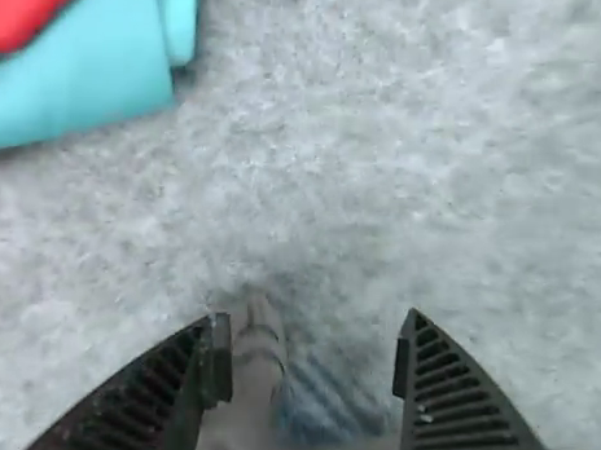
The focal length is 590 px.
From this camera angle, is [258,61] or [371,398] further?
[371,398]

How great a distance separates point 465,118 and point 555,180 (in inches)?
1.07

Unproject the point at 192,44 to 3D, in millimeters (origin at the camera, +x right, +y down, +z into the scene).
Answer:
(-21, -35, 114)

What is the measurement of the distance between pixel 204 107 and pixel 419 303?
7.4 centimetres

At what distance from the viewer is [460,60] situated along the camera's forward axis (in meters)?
0.13

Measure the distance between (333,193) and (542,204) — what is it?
50 mm

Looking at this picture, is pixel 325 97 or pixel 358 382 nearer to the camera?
pixel 325 97

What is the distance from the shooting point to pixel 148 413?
95mm

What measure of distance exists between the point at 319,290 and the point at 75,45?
0.266ft

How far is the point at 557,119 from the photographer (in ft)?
0.45

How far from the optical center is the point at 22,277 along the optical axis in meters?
0.14

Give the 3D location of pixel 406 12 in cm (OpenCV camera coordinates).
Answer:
(2.2, -4.5, 12.8)

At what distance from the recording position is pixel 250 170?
13.7 centimetres

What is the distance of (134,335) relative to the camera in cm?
15.2

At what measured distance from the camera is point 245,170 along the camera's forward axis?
137 mm

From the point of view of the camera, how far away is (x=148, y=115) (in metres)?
0.13

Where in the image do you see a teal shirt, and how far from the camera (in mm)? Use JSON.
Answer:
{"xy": [49, 61], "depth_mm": 109}

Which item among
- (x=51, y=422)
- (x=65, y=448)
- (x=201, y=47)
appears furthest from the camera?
(x=51, y=422)
